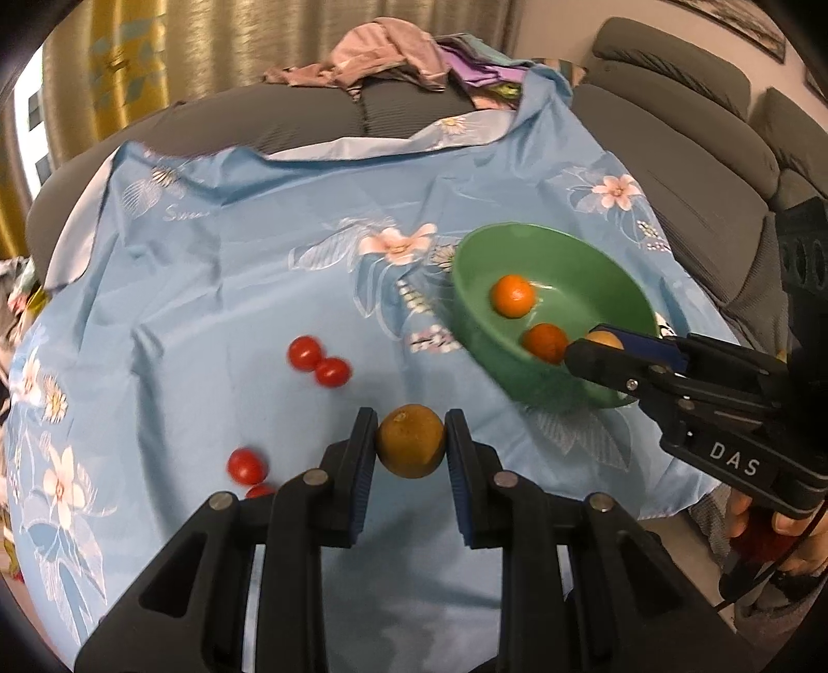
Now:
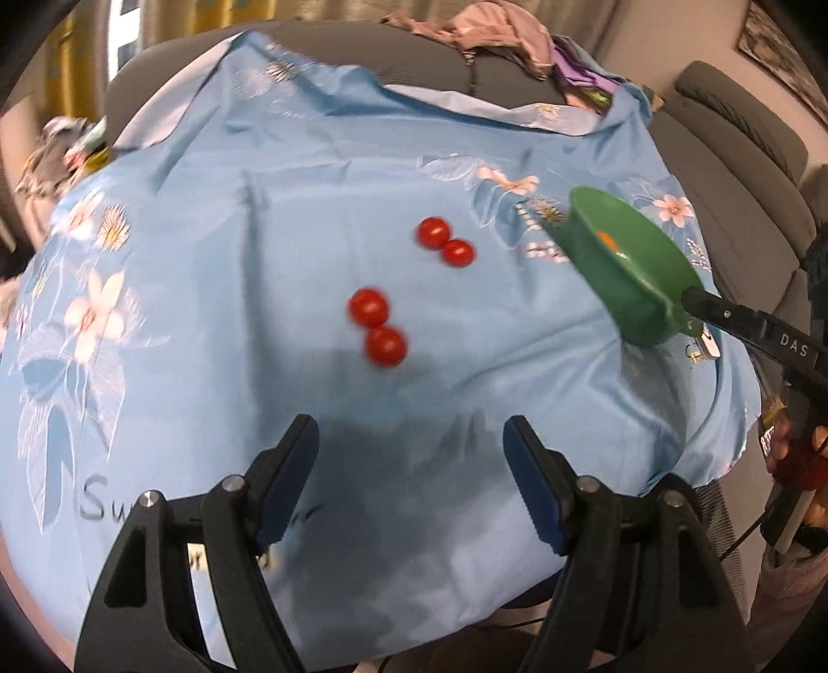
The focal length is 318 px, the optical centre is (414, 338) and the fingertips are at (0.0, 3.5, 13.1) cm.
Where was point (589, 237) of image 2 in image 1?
[469, 318]
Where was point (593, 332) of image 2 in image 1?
[497, 434]
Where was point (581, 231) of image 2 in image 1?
[464, 308]
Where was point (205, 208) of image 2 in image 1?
[111, 375]
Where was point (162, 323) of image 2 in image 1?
[108, 495]
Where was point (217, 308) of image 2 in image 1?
[136, 484]
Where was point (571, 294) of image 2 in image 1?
[464, 391]
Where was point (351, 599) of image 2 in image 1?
out of view
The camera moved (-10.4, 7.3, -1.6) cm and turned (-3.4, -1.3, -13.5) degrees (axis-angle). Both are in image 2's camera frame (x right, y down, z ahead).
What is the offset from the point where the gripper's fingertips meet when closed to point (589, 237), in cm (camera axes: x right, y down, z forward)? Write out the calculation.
Match in image 1: (469, 318)
Lens distortion: too large to triangulate
Depth by eye ≈ 24.0 cm
Right of the camera ≈ 15.4 cm
Down from the camera ≈ -9.0 cm
From the fingertips = (right, down, depth) - fingertips = (15.4, -9.0, 24.0) - (0.0, 3.5, 13.1) = (15.4, -12.5, 10.9) cm
Would the fingertips close on that exact spot? no
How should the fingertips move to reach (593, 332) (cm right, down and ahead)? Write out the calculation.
Match in image 1: (497, 434)
Lens distortion: too large to triangulate
Depth by eye ≈ 23.1 cm
Right of the camera ≈ 14.7 cm
Down from the camera ≈ -0.5 cm
From the fingertips = (right, down, depth) - fingertips = (14.7, -0.5, 23.1) - (0.0, 3.5, 13.1) = (14.7, -4.0, 10.0) cm
Would the fingertips close on that exact spot? no
